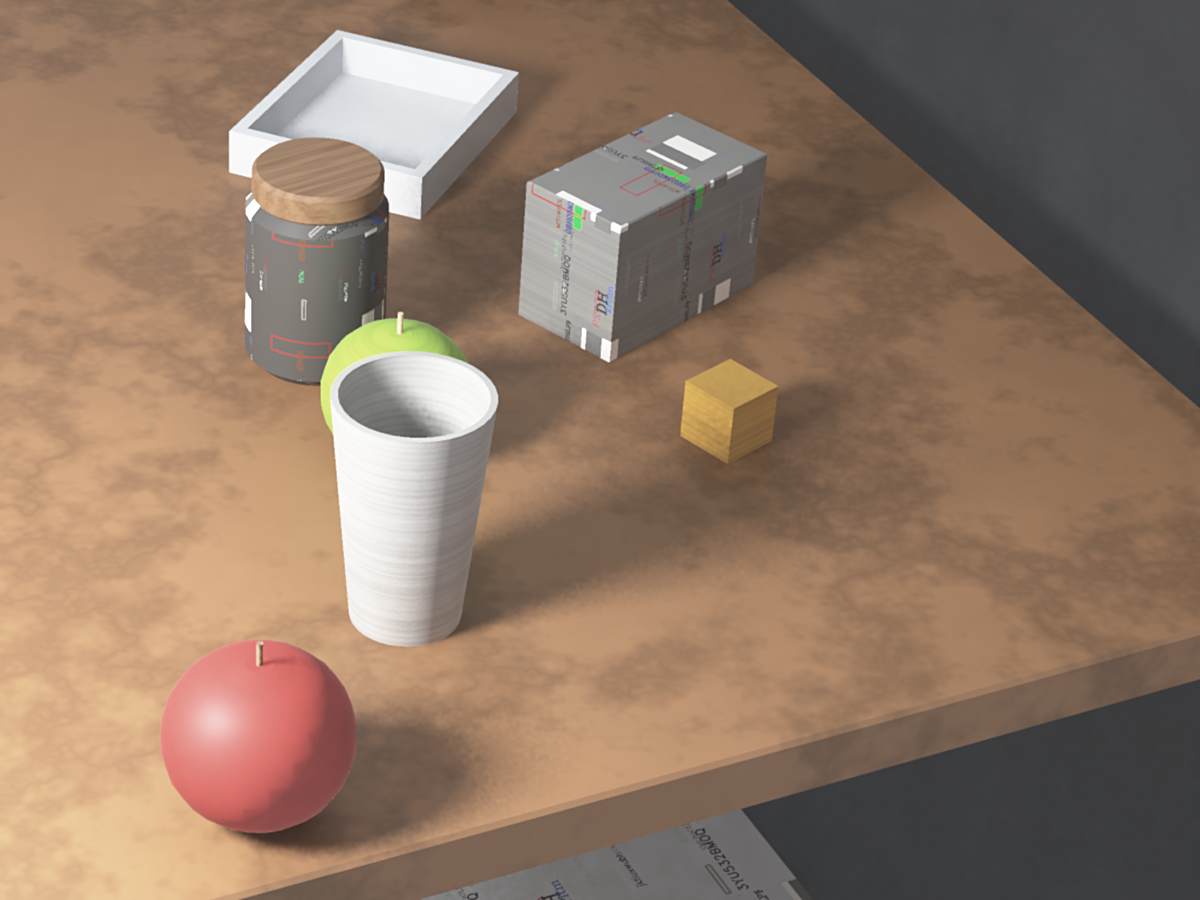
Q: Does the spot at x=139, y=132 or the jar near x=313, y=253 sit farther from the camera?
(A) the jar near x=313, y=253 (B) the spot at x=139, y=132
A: (B)
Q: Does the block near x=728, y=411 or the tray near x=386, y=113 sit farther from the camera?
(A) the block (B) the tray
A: (B)
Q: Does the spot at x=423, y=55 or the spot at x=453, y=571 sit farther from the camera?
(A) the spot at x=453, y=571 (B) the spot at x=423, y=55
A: (B)
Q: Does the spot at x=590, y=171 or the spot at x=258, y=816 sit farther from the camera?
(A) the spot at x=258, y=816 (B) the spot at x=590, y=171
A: (B)
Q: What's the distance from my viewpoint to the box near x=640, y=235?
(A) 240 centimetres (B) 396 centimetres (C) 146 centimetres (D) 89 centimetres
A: (C)
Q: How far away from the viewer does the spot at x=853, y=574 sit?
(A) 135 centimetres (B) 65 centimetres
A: (A)
